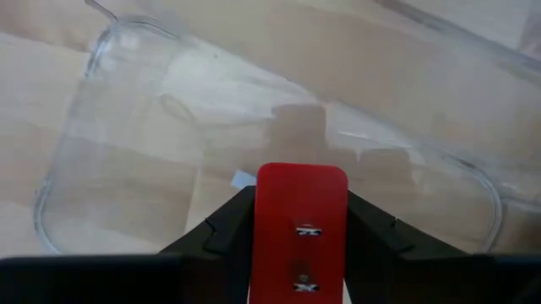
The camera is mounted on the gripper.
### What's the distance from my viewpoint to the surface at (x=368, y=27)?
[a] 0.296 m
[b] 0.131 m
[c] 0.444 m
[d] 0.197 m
[b]

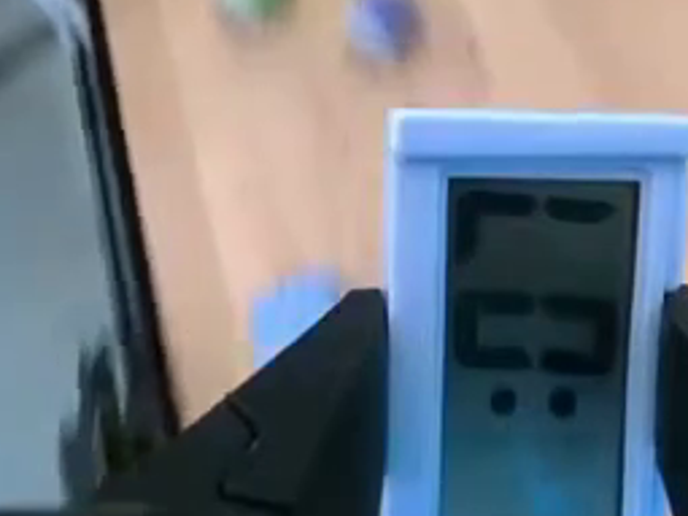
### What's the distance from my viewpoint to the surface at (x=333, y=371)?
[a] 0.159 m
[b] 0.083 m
[b]

